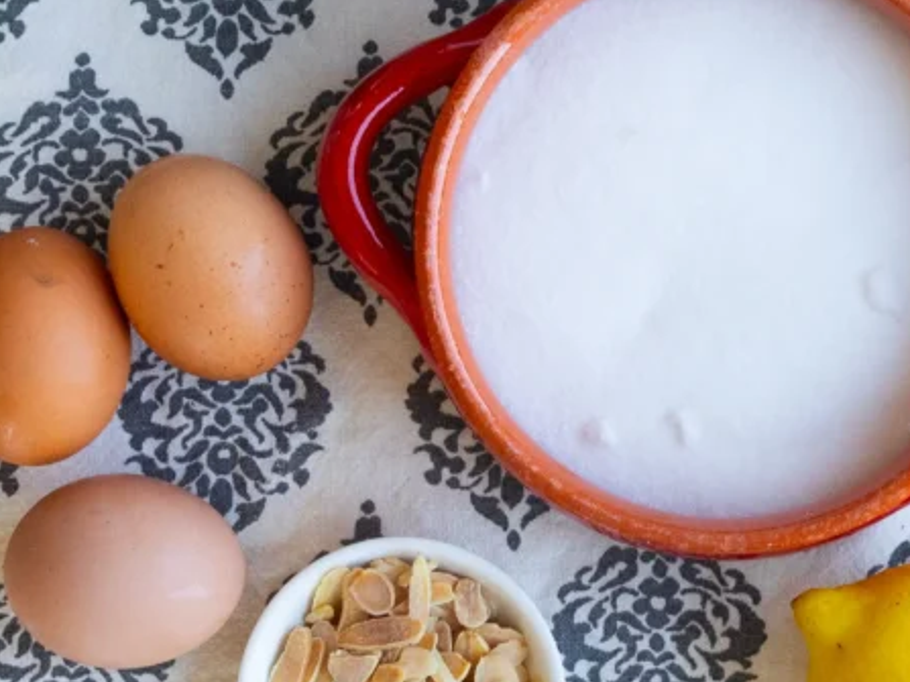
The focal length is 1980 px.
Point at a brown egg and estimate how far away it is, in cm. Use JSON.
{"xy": [33, 349], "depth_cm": 46.5}
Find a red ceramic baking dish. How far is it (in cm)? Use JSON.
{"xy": [522, 450], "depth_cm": 46.7}
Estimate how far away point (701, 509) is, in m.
0.48
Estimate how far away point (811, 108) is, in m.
0.48
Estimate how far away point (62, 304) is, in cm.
47.0
